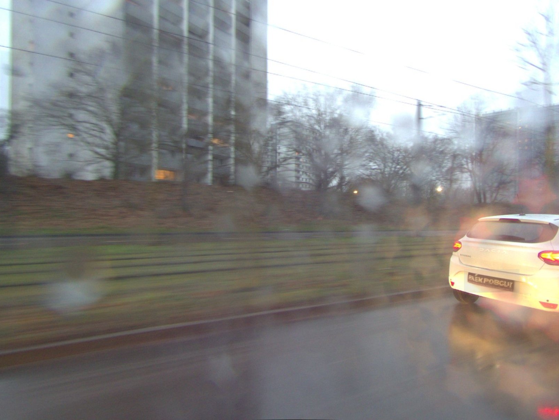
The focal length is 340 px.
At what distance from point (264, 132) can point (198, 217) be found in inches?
802

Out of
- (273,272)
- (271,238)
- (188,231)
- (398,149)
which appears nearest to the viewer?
(273,272)

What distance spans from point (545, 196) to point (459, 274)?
8389 mm

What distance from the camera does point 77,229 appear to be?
20015 millimetres

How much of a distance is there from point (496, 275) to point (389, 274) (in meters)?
2.69

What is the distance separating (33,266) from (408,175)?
144 ft

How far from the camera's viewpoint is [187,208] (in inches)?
1001

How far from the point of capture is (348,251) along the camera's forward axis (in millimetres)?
11264

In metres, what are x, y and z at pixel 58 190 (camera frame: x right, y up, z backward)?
(-14.66, 1.27, -23.70)

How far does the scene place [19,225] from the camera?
19421 millimetres

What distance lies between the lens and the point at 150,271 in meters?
7.51

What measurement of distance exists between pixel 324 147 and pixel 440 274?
32.7 m

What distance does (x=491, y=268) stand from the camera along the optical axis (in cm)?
418

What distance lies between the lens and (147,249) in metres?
12.3

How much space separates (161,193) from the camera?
26832mm

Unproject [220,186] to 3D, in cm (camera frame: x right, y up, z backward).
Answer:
(-511, 204, -3066)

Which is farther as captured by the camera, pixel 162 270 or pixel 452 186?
pixel 452 186

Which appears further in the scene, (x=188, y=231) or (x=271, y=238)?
(x=188, y=231)

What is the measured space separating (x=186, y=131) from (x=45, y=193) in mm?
9710

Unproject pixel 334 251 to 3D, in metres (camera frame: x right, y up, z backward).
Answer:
(1.83, -1.32, -11.18)

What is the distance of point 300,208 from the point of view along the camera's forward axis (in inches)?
1209

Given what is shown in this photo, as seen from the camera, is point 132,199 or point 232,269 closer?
point 232,269

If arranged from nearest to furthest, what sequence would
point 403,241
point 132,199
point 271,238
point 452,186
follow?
point 403,241 → point 271,238 → point 132,199 → point 452,186
